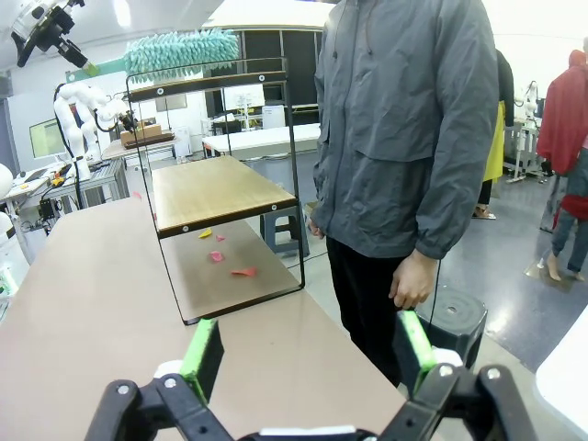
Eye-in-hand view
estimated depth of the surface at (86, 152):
231 centimetres.
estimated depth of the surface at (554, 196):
223 centimetres.
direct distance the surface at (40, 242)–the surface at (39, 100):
397 centimetres.
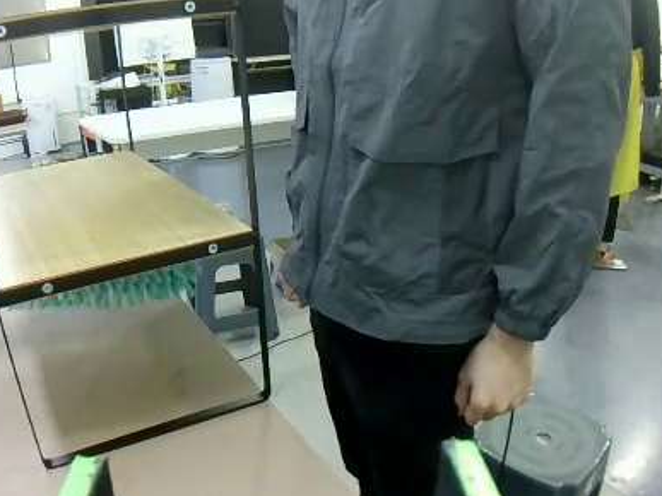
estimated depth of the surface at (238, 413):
53 centimetres.
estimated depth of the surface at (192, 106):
236 centimetres.
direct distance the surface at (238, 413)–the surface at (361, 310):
20 centimetres.
